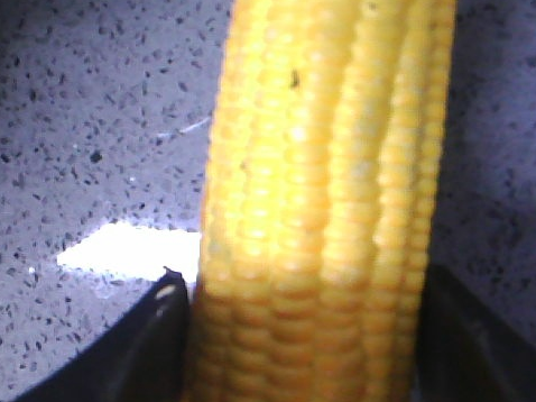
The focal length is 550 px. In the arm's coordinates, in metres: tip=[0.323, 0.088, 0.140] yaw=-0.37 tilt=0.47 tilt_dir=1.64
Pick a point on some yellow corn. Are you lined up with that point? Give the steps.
Yellow corn: pixel (325, 145)
Where the gripper would land: (304, 310)
Error right in the image: about 0.010 m
Error up in the image: about 0.033 m
Image right, in the arm's axes = (cos(yaw), sin(yaw)) = (cos(-0.37), sin(-0.37)) = (0.932, -0.362)
Image up, in the arm's axes = (-sin(yaw), cos(yaw)) = (0.362, 0.932)
Move = error right * image right + error up * image up = 0.010 * (0.932, -0.362) + 0.033 * (0.362, 0.932) = (0.021, 0.027) m
Target = tip + move = (0.323, 0.088) + (0.021, 0.027) = (0.344, 0.115) m
Length of the move = sqrt(0.021^2 + 0.027^2) = 0.034 m
Lined up (within 0.02 m)? 0.034 >= 0.02, so no
